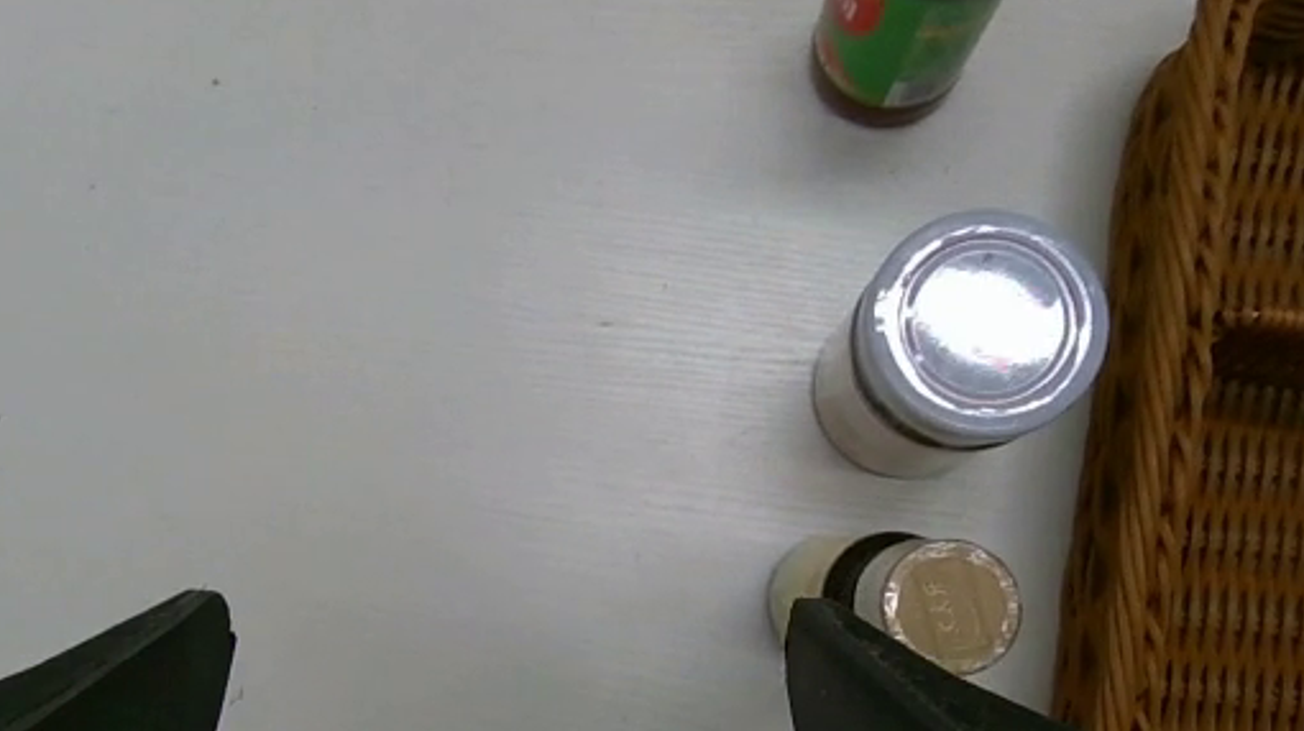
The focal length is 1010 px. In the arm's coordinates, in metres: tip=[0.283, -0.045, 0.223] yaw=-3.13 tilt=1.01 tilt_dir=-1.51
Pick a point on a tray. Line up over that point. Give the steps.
Tray: at (1246, 394)
Where the gripper would land: (577, 624)
Error right in the image ≈ 0.225 m
Error up in the image ≈ 0.075 m
Image right, in the arm's axes = (cos(yaw), sin(yaw)) = (cos(-3.13), sin(-3.13)) = (-1.000, -0.012)
Image up, in the arm's axes = (-sin(yaw), cos(yaw)) = (0.012, -1.000)
Move = error right × image right + error up × image up = 0.225 × (-1.000, -0.012) + 0.075 × (0.012, -1.000) = (-0.224, -0.078) m
New position = tip + move = (0.283, -0.045) + (-0.224, -0.078) = (0.059, -0.123) m
Length of the move = √((-0.224)² + (-0.078)²) = 0.237 m
Already lined up (within 0.02 m)? 0.237 ≥ 0.02, so no
